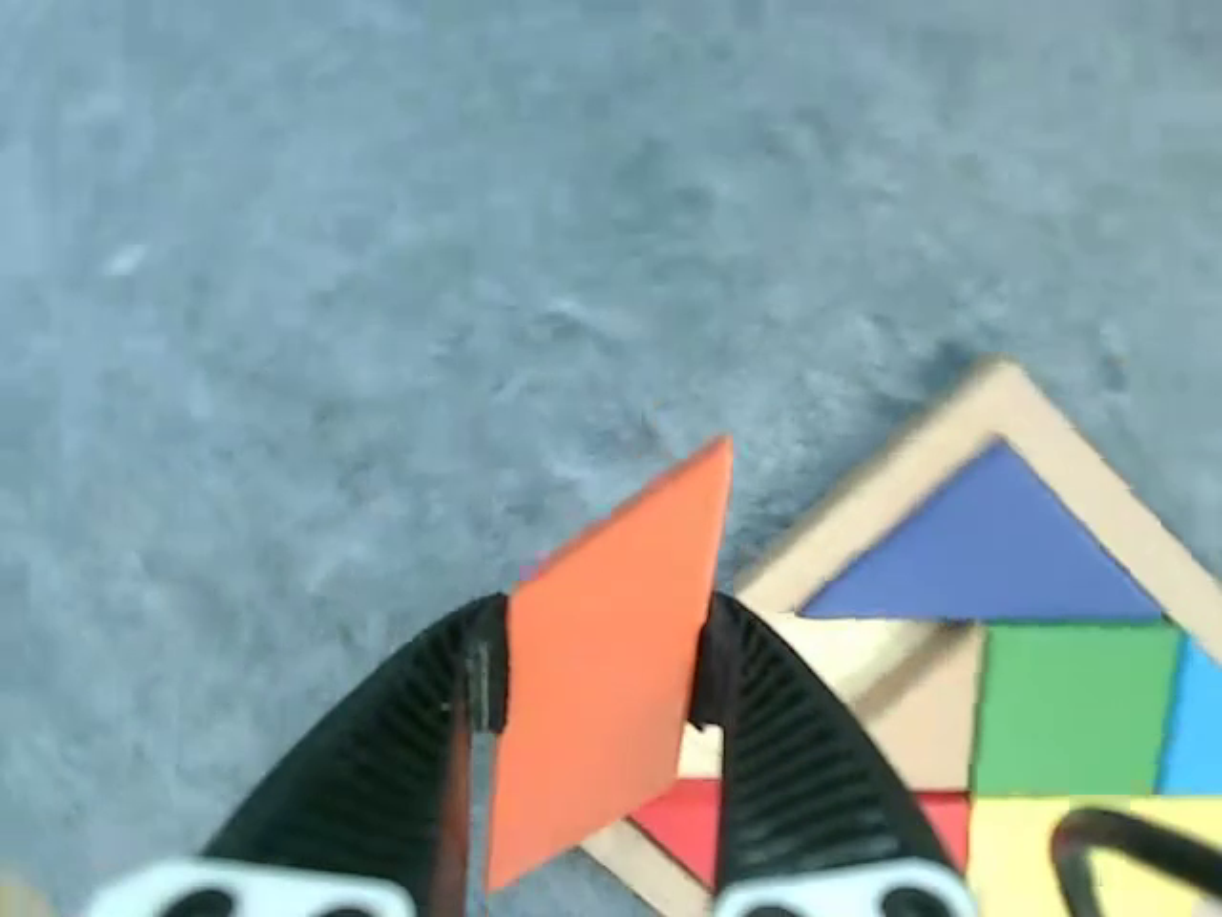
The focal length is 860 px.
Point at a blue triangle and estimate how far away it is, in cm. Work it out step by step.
Pixel: (993, 545)
Edges: (980, 453), (980, 619)
Size in pixels = 619 - 453 = 166 px
Physical size ≈ 3.1 cm
Depth = focal length · physical size / size in pixels = 860 · 3.1 / 166 = 16.1 cm
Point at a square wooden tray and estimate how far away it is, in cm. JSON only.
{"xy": [898, 480], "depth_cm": 15.3}
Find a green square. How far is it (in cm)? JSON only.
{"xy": [1074, 698], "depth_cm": 16.0}
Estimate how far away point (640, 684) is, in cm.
12.7
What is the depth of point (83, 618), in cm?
17.3
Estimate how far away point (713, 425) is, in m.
0.159
